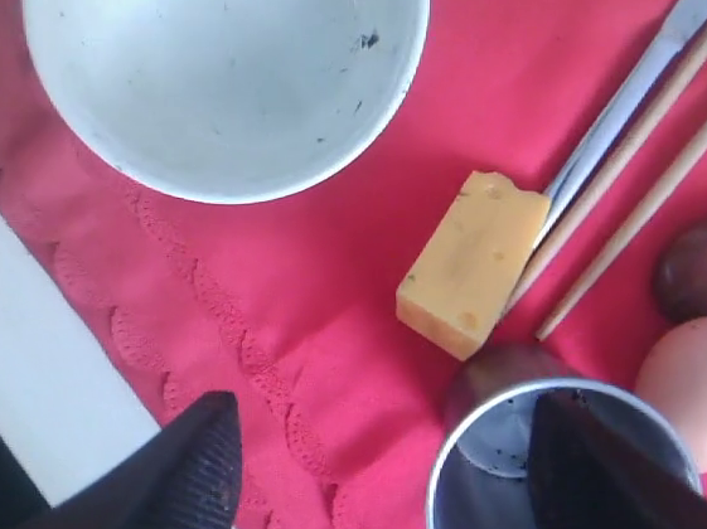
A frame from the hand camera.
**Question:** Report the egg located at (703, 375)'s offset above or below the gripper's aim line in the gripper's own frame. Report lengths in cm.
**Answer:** 3.8 cm down

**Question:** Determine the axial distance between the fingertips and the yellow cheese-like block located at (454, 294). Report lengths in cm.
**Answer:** about 9.2 cm

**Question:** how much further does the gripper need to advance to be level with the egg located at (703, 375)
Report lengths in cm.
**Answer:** about 8.7 cm

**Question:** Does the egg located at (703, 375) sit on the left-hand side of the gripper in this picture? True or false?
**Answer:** false

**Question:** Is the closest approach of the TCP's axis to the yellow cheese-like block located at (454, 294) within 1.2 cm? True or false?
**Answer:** false

